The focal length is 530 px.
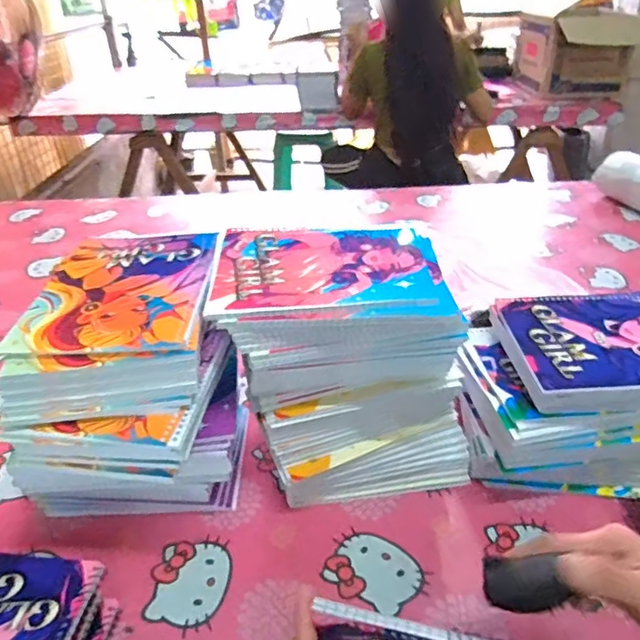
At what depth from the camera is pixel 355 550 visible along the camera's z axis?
0.520m

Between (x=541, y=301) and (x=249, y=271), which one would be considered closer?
(x=249, y=271)

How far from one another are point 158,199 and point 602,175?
104.5 centimetres

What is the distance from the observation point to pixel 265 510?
1.825 ft

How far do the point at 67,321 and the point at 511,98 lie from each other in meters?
2.146

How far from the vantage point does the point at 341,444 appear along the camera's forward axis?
21.08 inches

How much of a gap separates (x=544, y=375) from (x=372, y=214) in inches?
30.71

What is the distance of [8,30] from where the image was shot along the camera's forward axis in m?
1.647

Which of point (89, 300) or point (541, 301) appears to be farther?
point (541, 301)

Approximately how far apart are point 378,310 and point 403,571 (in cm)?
25.2

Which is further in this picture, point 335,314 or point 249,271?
point 249,271

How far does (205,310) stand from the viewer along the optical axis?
1.476 feet

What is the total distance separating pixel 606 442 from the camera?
0.513 metres

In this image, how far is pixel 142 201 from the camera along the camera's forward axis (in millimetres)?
1280

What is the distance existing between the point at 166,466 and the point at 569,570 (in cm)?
30.9

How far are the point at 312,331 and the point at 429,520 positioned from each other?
0.802 ft

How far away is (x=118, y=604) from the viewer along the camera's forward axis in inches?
18.83

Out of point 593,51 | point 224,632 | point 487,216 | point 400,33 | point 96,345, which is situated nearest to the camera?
point 96,345

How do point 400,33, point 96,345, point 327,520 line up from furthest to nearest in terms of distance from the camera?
1. point 400,33
2. point 327,520
3. point 96,345

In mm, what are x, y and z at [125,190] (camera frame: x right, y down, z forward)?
(-884, -589, 2404)

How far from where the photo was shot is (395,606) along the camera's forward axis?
0.476 metres

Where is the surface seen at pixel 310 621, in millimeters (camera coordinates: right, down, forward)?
(-6, 186, 331)

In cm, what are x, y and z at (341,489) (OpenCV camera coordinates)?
(2.3, 17.8, 56.3)
